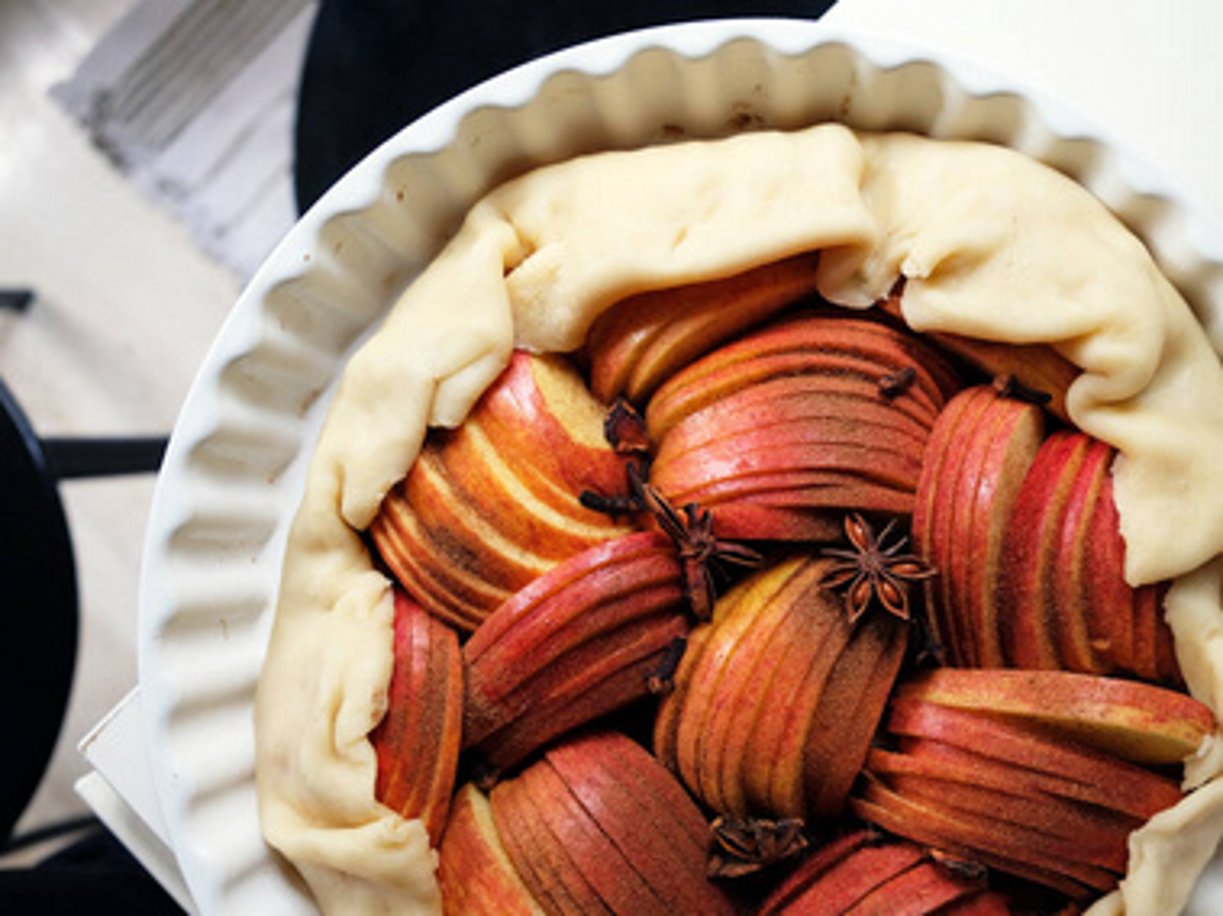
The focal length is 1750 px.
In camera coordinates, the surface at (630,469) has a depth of 15.9 inches.
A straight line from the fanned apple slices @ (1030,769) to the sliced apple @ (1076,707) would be 0.6 inches long.
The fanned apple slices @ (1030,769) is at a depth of 14.9 inches.
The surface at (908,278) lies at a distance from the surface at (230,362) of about 6.1 inches.
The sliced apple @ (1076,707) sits 14.8 inches from the camera.
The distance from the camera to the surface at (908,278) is 15.7 inches.
